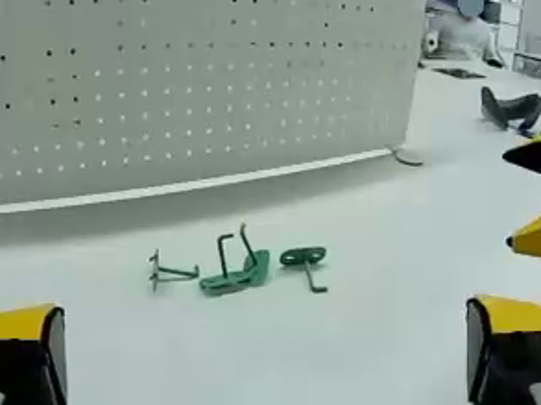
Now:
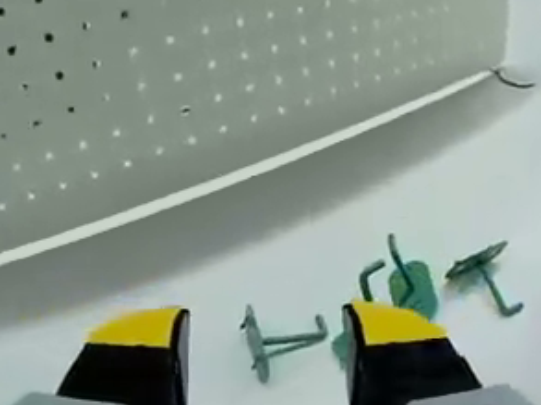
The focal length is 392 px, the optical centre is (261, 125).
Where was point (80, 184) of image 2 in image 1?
[72, 169]
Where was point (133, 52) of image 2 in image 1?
[121, 96]
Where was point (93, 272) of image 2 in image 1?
[67, 226]
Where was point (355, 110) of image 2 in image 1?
[262, 160]
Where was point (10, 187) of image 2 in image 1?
[26, 161]
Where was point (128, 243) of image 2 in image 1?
[93, 213]
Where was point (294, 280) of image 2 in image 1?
[189, 248]
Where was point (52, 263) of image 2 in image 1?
[40, 217]
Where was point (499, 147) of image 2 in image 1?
[364, 201]
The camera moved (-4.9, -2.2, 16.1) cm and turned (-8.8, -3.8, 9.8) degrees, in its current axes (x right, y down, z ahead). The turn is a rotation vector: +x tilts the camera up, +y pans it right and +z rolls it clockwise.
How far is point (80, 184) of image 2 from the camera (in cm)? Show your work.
In image 1: (72, 169)
Lens distortion: too large to triangulate
Estimated depth ≈ 26.0 cm
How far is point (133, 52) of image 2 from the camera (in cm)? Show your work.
In image 1: (121, 96)
Lens distortion: too large to triangulate
Estimated depth ≈ 24.5 cm
